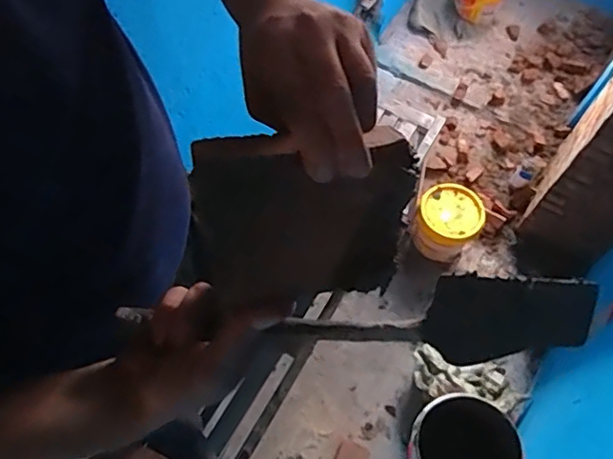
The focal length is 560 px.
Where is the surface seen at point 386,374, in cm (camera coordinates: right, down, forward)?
(30.1, 55.1, 214.2)

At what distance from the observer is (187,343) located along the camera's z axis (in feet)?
1.265

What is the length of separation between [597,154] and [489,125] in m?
0.841

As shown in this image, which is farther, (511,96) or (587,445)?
(511,96)

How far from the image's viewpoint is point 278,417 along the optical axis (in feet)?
6.824

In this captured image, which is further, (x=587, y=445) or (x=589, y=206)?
(x=589, y=206)

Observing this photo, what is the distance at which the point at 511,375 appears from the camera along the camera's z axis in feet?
6.893

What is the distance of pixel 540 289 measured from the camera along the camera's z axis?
15.54 inches

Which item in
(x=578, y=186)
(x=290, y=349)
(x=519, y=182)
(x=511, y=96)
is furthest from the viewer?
(x=511, y=96)

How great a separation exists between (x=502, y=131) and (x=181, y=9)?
175.5 cm

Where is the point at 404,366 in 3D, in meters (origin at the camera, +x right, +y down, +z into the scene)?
(0.371, 0.520, 2.151)

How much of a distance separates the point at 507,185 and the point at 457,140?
31.7 centimetres

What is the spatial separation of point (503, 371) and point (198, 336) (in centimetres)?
192.9

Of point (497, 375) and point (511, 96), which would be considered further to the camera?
point (511, 96)

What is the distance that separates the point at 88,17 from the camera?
0.348m

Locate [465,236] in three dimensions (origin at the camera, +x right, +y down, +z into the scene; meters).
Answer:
(0.593, 0.027, 2.129)

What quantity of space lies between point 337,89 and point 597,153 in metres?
1.813

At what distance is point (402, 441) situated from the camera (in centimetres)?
202.1

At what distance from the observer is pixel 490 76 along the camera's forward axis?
2755mm

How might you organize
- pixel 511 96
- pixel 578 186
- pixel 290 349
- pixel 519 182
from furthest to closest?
pixel 511 96 → pixel 519 182 → pixel 578 186 → pixel 290 349

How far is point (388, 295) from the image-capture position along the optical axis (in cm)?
237.5

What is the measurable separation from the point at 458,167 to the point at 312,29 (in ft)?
7.733

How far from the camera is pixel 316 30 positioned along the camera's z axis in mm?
319
